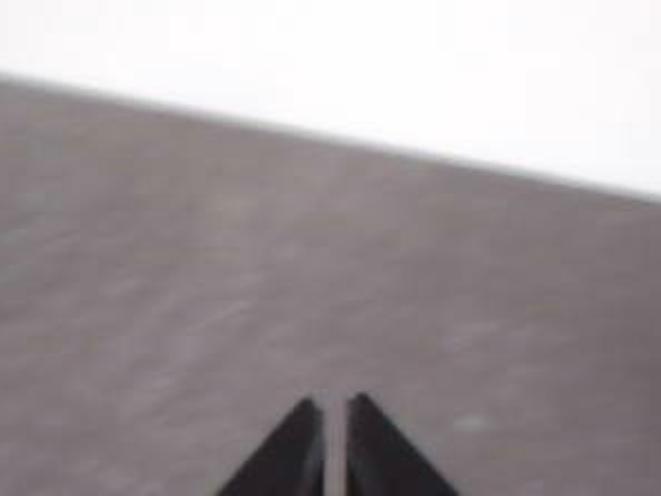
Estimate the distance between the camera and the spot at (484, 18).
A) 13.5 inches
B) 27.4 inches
B) 27.4 inches
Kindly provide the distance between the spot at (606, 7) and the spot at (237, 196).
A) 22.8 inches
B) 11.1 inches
B) 11.1 inches
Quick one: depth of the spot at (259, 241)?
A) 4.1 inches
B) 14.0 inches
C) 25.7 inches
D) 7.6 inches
C) 25.7 inches
